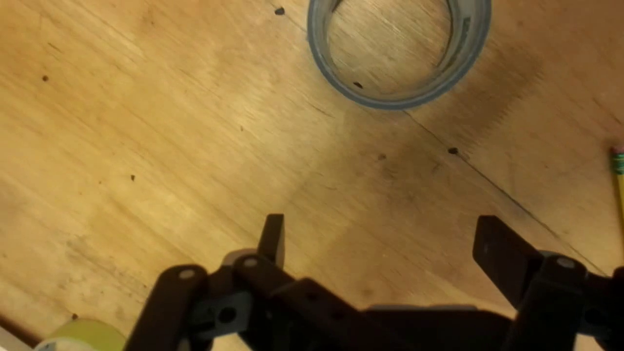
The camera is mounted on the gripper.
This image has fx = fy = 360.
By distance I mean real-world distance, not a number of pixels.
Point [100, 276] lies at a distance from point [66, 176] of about 3.4 inches.
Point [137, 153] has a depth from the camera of 10.5 inches.
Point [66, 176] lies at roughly 10.9 inches from the camera.
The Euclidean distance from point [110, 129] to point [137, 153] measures 1.0 inches.
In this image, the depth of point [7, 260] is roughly 11.8 inches.
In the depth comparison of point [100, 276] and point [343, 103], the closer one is point [343, 103].
